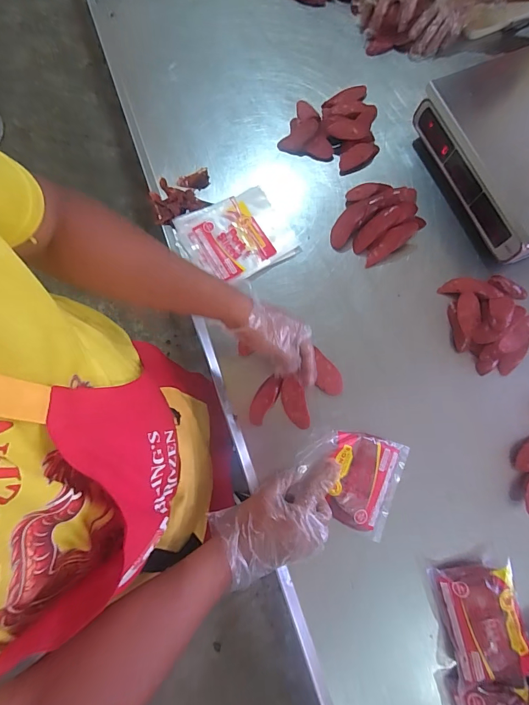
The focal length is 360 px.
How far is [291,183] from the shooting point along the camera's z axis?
0.704m

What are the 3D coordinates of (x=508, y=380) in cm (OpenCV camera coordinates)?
(43.3, 4.8, 60.8)

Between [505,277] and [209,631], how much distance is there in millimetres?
1387

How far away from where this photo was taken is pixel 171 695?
120.6cm

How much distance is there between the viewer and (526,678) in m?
0.491

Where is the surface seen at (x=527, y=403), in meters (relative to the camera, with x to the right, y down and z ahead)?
(0.460, 0.088, 0.599)

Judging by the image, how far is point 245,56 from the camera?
786 mm

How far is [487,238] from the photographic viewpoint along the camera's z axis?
0.626m

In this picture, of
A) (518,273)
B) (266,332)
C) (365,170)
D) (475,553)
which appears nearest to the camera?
(266,332)

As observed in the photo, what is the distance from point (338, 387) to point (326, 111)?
1.903 feet

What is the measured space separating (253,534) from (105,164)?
1845 mm

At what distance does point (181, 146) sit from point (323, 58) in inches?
14.84

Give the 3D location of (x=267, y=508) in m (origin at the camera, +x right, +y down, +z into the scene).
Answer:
(0.008, 0.217, 0.520)

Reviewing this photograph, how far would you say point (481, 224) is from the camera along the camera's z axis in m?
0.629

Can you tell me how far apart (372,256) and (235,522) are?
1.642 feet

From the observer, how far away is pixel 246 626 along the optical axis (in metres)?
1.264

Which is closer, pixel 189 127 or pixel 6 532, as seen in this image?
pixel 6 532

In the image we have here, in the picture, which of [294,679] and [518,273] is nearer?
[518,273]

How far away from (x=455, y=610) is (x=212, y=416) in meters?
0.554

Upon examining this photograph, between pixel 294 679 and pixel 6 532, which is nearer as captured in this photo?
pixel 6 532

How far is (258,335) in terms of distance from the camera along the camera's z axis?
1.651 ft

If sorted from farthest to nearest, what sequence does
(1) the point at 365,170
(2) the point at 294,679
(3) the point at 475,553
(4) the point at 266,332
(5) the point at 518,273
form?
1. (2) the point at 294,679
2. (1) the point at 365,170
3. (5) the point at 518,273
4. (3) the point at 475,553
5. (4) the point at 266,332

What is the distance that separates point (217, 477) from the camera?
79.8cm
